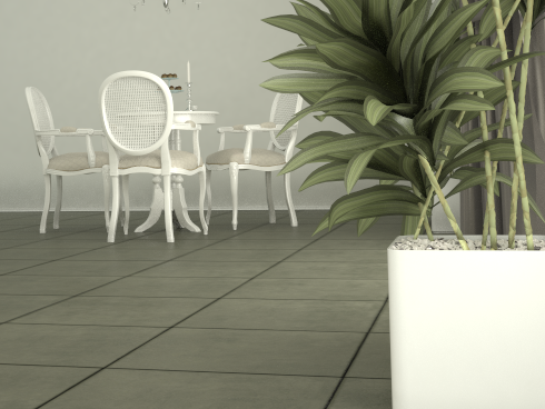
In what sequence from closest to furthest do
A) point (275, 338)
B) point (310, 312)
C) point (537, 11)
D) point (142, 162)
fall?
point (537, 11) < point (275, 338) < point (310, 312) < point (142, 162)

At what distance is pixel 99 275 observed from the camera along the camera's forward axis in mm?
4498

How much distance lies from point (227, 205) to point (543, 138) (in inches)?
255

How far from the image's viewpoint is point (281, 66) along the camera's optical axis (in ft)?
6.36

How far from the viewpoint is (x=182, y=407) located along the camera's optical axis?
2.17 m

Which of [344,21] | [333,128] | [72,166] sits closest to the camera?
[344,21]

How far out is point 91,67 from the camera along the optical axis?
944 cm

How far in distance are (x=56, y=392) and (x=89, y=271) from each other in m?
2.35

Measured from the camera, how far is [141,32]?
9.32m

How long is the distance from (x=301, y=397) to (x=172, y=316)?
1171 millimetres

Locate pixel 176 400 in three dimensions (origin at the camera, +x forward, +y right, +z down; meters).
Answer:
(2.23, -0.22, 0.43)

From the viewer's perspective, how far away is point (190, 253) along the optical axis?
17.6 ft

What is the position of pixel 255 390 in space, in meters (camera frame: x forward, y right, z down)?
(2.32, -0.04, 0.43)

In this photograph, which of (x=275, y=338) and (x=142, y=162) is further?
(x=142, y=162)

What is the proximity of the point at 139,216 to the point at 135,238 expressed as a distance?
2.24 metres

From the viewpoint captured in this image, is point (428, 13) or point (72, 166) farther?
point (72, 166)

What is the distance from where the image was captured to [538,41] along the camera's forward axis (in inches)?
113

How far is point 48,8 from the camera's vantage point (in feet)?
31.2

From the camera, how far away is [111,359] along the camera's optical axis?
2.67 m

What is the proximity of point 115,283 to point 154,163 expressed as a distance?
6.53ft

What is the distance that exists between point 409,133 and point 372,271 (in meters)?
2.61

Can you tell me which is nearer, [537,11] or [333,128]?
[537,11]

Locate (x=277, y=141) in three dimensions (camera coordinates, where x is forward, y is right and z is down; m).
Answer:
(7.43, 0.04, -0.48)
